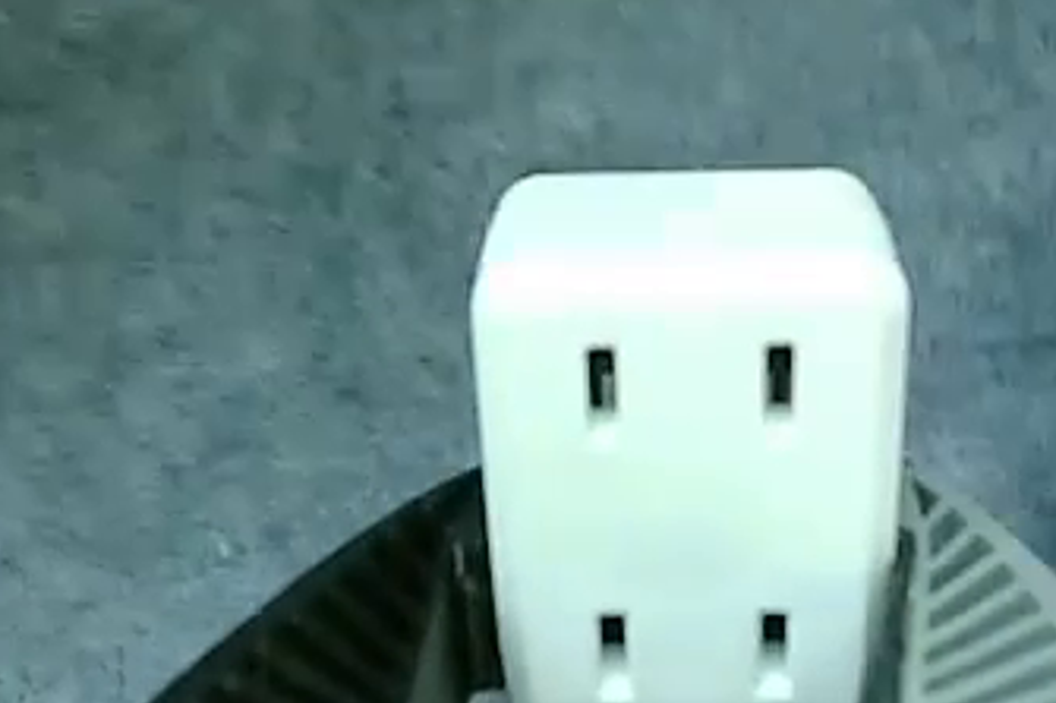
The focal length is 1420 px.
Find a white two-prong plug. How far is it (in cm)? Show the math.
Location: (688, 329)
Opposite edges: (487, 501), (896, 501)
Size in pixels = 896 − 487 = 409 px
Real size ≈ 3.1 cm
Distance = focal length × real size ÷ size in pixels = 1420 × 3.1 ÷ 409 = 10.8 cm
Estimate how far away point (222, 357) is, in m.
0.23
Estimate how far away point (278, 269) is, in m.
0.22
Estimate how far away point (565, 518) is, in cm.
10.8
